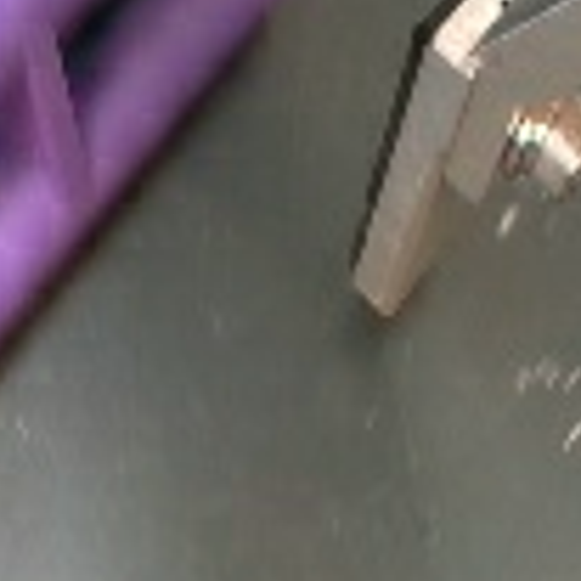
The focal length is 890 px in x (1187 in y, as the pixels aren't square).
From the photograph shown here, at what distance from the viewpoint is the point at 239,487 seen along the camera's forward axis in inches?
5.08

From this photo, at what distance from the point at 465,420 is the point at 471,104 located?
0.041m

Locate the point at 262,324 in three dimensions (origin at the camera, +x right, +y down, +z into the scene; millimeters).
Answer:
(-5, 4, 139)

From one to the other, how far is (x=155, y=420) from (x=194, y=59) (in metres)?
0.044

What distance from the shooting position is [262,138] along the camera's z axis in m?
0.152

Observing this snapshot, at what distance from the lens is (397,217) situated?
126mm

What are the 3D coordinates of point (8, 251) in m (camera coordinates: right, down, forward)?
(-0.040, -0.004, 0.120)

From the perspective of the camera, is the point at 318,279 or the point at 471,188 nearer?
the point at 471,188

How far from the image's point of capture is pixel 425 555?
0.425 ft

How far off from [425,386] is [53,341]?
5.6cm

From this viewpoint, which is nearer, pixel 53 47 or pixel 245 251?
pixel 53 47

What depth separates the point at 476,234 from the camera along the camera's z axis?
0.150 m

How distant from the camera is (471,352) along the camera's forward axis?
14.2 cm

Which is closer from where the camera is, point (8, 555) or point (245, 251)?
point (8, 555)

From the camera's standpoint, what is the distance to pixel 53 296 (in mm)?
135

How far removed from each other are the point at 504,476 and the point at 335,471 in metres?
0.024

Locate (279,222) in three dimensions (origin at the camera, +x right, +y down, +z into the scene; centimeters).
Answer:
(-0.2, -0.8, 14.6)

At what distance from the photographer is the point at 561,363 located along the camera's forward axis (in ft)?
0.472

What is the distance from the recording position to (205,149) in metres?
0.149

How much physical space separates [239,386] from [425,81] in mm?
45

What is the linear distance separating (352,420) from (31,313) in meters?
0.050
